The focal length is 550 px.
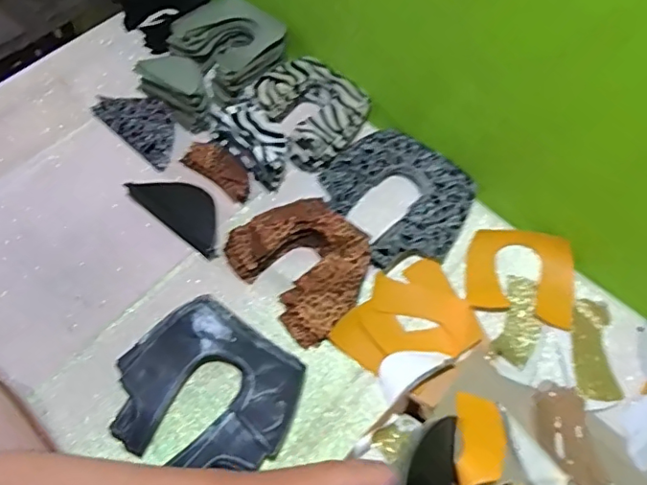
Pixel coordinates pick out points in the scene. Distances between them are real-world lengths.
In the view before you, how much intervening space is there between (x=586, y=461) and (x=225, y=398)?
384 millimetres

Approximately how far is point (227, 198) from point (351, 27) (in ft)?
0.953

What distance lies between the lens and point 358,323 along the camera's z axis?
2.244ft

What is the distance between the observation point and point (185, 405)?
61.7cm

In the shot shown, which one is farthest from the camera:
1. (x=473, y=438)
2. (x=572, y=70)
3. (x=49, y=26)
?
(x=49, y=26)

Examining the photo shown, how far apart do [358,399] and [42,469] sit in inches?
14.05

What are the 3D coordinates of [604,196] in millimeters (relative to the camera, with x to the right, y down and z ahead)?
(331, -55, 686)

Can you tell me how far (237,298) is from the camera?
0.683m

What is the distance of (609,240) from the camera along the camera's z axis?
28.23 inches

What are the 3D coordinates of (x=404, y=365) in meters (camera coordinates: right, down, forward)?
(0.092, 0.142, 0.649)

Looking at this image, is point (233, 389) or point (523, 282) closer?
point (233, 389)

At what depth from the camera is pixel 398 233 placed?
716 millimetres

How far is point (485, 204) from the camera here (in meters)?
0.802

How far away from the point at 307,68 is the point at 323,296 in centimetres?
36.9

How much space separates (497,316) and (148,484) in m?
0.480

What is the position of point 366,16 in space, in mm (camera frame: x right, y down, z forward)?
(56, -298, 731)

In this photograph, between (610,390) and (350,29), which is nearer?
(610,390)

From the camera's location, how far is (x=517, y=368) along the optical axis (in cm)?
66.8

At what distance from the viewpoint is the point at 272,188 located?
76.5 centimetres

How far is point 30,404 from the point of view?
0.597m

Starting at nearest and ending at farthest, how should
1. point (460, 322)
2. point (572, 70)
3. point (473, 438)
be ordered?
point (473, 438) → point (572, 70) → point (460, 322)

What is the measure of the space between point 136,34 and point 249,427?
65.7 cm

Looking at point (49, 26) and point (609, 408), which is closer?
point (609, 408)
